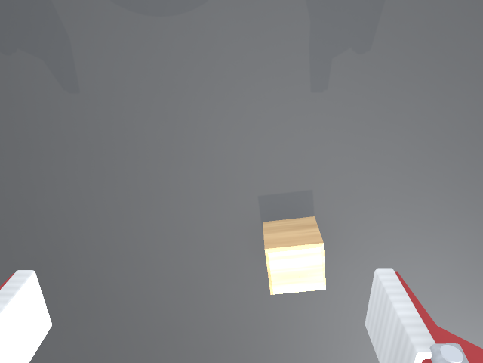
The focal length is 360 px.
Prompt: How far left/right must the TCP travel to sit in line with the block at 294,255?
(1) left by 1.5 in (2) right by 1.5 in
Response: (2) right by 1.5 in

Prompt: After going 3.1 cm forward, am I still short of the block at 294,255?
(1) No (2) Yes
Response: (2) Yes

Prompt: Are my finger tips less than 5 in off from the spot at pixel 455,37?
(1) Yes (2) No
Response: (2) No

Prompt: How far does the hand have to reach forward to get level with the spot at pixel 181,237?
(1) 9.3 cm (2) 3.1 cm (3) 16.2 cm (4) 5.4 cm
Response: (1) 9.3 cm

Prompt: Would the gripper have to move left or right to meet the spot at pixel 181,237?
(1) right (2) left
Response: (2) left

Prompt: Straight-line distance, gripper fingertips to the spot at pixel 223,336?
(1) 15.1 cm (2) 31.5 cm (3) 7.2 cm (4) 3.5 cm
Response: (1) 15.1 cm

